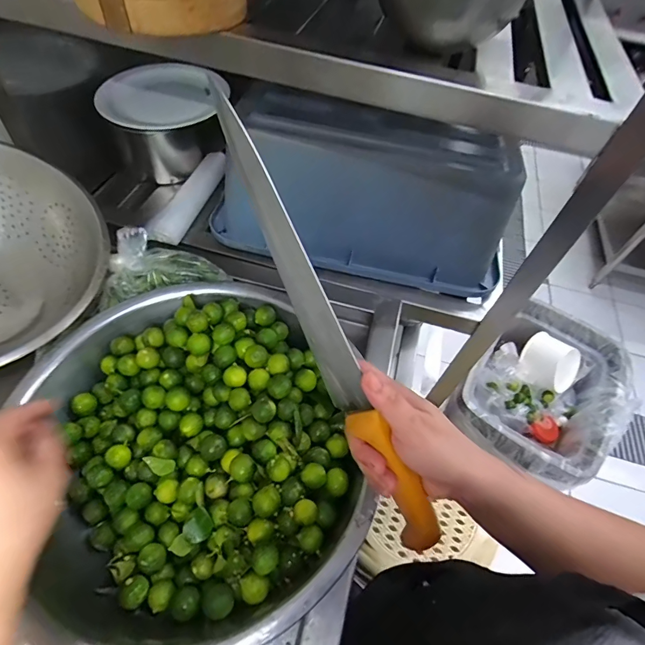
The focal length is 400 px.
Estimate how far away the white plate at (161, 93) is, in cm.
73.4
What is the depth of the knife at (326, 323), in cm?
28.7
